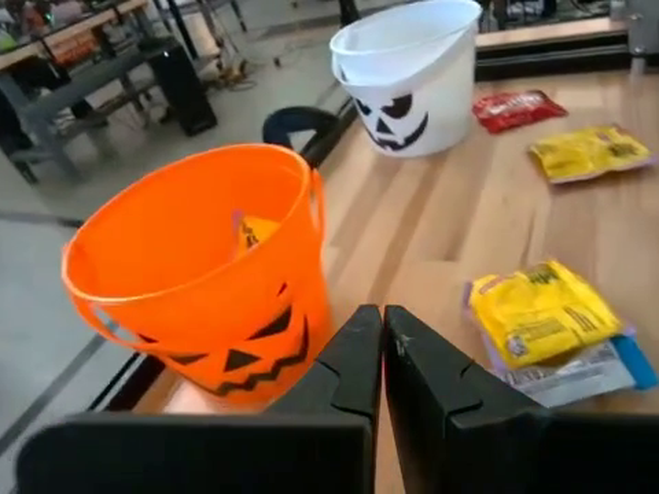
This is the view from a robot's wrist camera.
[INFO] the blue-and-white bar located at (585, 376) to the white bucket located at (407, 72) dist: 29 centimetres.
[INFO] depth of point (6, 299): 215 centimetres.
[INFO] which farther the red packet located at (518, 107) vs the white bucket located at (407, 72): The red packet.
[INFO] the blue-and-white bar located at (585, 376) depth: 21 centimetres.
[INFO] depth of point (628, 350): 22 centimetres.
